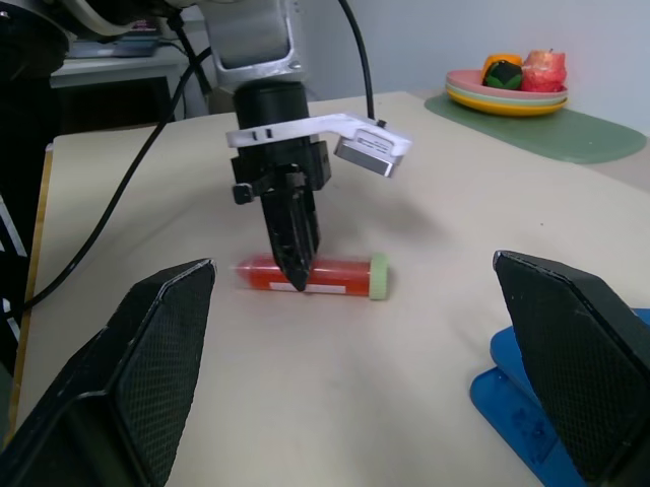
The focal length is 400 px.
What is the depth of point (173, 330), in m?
0.073
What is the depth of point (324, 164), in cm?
27.1
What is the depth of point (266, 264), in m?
0.300
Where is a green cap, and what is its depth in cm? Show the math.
Pixel: (380, 261)
Edges: (378, 300), (380, 254)
Size in the image = sqrt((380 - 378)**2 + (300 - 254)**2) = 46 px
Actual size ~ 3.3 cm
Depth = focal length * actual size / size in the image = 400 * 3.3 / 46 = 28.7 cm
